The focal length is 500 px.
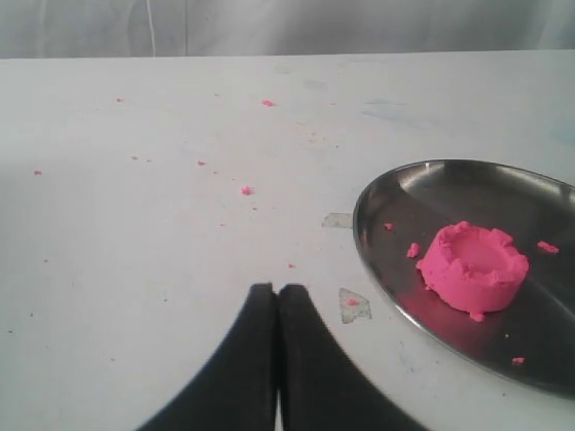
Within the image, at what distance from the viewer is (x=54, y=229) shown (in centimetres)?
37.5

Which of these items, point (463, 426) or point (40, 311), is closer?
point (463, 426)

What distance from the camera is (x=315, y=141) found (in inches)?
21.09

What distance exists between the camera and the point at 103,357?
0.294 m

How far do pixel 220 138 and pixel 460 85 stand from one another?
38.2cm

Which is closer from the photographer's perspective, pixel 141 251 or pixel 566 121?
pixel 141 251

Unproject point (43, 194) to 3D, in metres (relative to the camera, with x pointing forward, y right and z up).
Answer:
(0.408, -0.198, 0.017)

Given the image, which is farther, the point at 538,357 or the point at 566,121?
the point at 566,121

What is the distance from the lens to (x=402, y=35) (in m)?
0.815

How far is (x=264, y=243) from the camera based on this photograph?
15.33 inches

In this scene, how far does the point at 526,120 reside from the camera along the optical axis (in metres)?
0.637

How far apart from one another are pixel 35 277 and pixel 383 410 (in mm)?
321

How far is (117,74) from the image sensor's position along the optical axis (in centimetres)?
62.6

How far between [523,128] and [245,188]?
373 millimetres

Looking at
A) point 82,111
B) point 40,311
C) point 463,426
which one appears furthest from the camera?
point 82,111

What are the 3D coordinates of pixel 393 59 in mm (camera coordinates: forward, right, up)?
(776, 163, 241)

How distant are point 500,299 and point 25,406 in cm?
29.2

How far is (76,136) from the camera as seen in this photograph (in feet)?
1.609

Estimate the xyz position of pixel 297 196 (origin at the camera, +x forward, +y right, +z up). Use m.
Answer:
(0.446, 0.009, 0.016)

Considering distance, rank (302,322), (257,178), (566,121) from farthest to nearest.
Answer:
(566,121) → (257,178) → (302,322)

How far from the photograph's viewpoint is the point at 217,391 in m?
0.075

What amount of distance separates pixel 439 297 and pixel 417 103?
13.89 inches

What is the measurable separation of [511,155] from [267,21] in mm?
403
